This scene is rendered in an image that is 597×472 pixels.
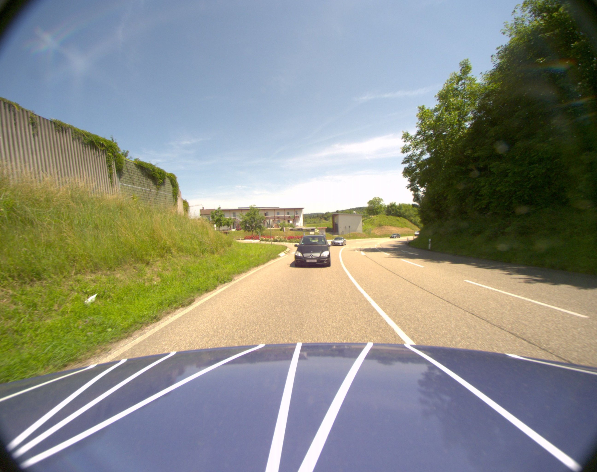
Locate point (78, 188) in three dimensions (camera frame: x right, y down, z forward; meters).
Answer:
(-8.51, -1.92, 8.07)

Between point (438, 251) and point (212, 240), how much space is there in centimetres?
1988

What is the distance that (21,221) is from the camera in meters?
4.99

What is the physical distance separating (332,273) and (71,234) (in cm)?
917

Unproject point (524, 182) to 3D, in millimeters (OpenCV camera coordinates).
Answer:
(12818, -3149, 11943)

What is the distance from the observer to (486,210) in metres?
14.6

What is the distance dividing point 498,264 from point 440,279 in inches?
236

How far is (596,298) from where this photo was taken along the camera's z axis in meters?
5.93

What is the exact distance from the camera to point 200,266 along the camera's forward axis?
9.20 m

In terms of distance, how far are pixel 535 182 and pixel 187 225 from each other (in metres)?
18.6

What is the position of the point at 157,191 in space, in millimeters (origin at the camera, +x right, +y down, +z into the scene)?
(-9807, -3233, 14450)

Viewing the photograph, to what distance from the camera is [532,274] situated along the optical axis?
358 inches

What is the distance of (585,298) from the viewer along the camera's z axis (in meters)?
6.00

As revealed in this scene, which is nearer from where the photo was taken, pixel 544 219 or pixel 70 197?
pixel 70 197

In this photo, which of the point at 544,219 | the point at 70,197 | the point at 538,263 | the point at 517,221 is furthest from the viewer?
the point at 517,221

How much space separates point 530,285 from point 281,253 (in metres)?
13.5

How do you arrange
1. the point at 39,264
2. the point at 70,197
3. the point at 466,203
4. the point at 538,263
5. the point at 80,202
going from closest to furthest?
1. the point at 39,264
2. the point at 70,197
3. the point at 80,202
4. the point at 538,263
5. the point at 466,203

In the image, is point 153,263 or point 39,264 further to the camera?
point 153,263

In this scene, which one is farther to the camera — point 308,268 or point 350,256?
point 350,256

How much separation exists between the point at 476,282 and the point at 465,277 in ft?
3.20

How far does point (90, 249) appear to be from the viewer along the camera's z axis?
222 inches

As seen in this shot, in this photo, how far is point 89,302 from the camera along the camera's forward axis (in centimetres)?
451

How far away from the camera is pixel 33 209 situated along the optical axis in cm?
567
